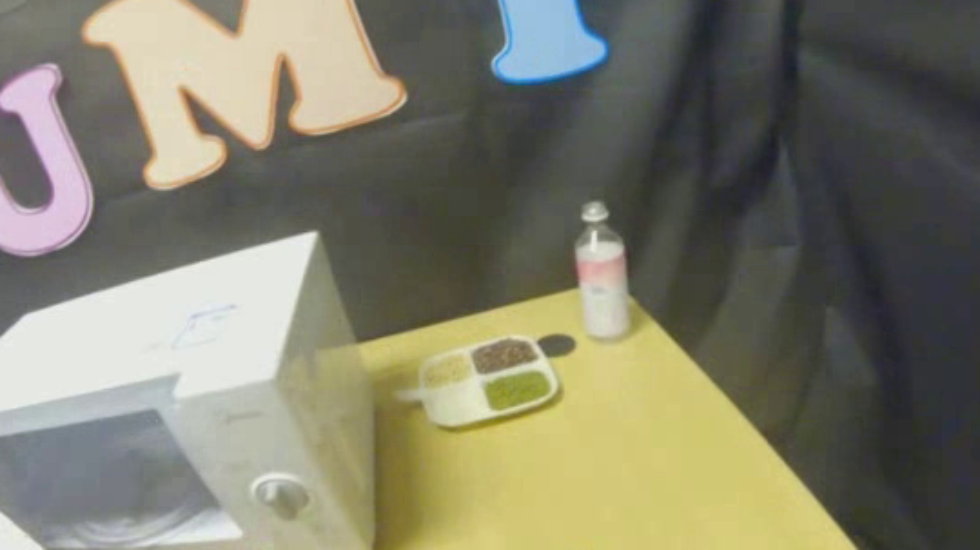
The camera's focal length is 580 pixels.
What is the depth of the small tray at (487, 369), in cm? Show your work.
Actual span ≈ 17.9 cm
Opposite edges: (409, 399), (551, 366)
Span in pixels = √((551 - 409)² + (399 - 366)²) = 146 px
Distance = focal length · actual span / span in pixels = 580 · 17.9 / 146 = 71.1 cm
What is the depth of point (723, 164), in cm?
76.6
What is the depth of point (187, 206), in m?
0.752
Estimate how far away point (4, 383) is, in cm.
47.4
